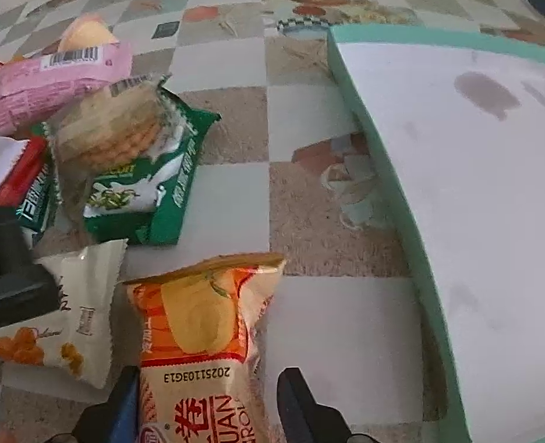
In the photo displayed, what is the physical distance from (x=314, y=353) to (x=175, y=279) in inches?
2.42

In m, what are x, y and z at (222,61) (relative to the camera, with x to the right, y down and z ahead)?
(-0.029, -0.109, 0.225)

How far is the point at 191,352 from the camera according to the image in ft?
0.330

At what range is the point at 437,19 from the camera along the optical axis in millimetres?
254

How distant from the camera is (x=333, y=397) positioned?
0.124 metres

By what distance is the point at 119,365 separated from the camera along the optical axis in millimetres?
131

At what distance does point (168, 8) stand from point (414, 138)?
243 millimetres

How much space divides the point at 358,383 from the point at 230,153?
0.126 metres

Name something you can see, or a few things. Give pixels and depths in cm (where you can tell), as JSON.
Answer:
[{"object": "orange Swiss-roll packet", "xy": [207, 365], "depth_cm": 9.8}, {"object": "shallow teal-rimmed white tray", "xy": [531, 248]}]

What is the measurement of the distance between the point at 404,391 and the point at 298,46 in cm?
21.7

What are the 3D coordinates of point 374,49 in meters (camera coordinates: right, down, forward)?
(0.068, -0.111, 0.205)

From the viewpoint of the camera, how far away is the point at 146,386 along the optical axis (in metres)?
0.096

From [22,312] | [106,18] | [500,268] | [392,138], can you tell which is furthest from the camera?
[106,18]

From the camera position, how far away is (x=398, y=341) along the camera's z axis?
134 millimetres

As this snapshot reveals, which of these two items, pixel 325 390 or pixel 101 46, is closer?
pixel 325 390

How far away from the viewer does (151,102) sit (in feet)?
0.480

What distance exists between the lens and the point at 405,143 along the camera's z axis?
0.180 meters

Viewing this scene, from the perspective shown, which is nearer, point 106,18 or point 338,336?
point 338,336
